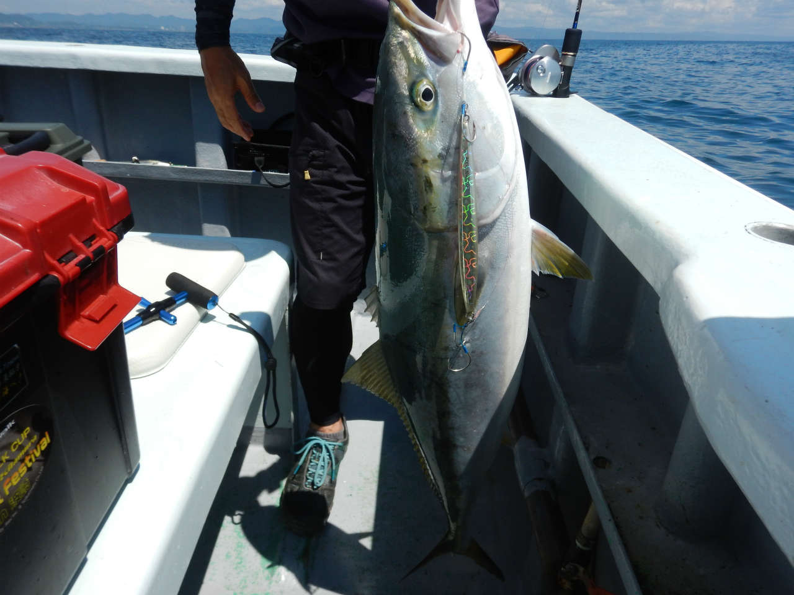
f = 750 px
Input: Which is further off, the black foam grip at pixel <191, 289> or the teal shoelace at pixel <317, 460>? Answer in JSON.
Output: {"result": "teal shoelace"}
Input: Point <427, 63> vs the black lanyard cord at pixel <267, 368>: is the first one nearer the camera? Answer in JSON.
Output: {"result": true}
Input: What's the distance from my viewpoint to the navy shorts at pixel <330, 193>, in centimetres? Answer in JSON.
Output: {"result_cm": 126}
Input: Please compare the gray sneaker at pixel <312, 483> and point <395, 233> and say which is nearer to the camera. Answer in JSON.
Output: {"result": "point <395, 233>"}
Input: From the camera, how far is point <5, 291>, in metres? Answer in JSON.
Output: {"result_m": 0.68}
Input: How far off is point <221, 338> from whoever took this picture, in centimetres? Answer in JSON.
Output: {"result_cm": 119}
